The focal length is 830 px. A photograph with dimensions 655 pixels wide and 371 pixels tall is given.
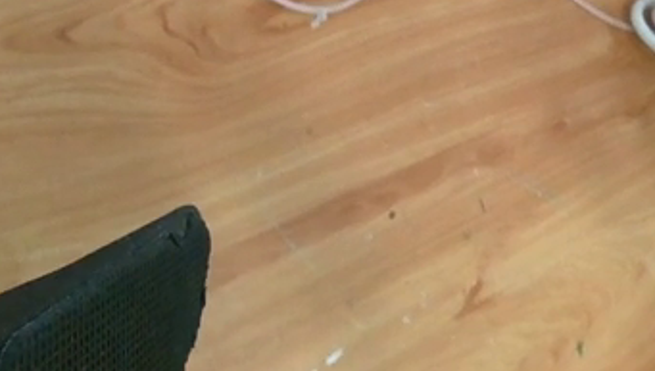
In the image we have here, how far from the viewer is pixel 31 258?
32.2 centimetres

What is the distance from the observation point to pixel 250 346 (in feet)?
1.137

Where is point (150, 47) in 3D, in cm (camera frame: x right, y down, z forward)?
(-7.2, -5.8, 35.6)

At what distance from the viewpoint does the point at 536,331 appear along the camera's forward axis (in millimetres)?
401

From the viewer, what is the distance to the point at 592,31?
461 mm

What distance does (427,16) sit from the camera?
416mm

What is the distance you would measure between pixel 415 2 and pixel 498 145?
0.084 m

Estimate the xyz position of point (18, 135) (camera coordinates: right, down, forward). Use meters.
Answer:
(-0.114, -0.020, 0.329)

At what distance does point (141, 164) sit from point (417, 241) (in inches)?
5.02

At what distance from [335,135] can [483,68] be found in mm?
95

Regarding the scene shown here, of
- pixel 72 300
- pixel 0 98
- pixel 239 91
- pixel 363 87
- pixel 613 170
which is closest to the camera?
pixel 72 300

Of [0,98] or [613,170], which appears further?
[613,170]

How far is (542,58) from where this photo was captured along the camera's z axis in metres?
0.441

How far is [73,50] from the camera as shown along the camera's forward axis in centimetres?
34.3

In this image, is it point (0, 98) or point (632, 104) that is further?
point (632, 104)

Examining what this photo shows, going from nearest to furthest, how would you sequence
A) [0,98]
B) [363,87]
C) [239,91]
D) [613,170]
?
[0,98]
[239,91]
[363,87]
[613,170]

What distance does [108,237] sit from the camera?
1.098 feet

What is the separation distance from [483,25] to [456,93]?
0.045 meters

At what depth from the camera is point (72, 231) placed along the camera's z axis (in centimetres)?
32.9

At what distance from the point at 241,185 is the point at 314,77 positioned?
0.062m

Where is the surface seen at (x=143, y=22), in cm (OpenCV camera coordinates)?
(-7.6, -6.9, 35.8)

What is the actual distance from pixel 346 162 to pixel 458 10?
109 mm

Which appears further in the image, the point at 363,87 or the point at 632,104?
the point at 632,104
